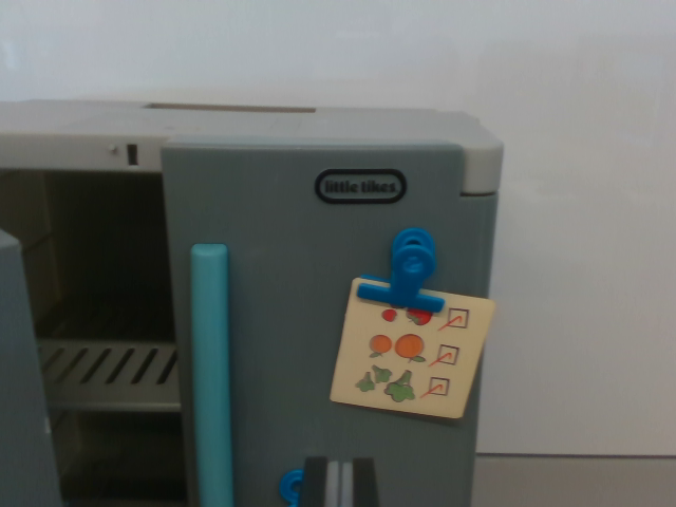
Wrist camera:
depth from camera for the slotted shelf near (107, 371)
About 0.500 metres.

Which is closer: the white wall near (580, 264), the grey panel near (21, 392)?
The grey panel.

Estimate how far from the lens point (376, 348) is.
About 0.364 metres.

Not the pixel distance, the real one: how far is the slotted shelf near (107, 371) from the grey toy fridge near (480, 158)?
About 0.330 metres.

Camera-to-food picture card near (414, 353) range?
About 0.363 metres.

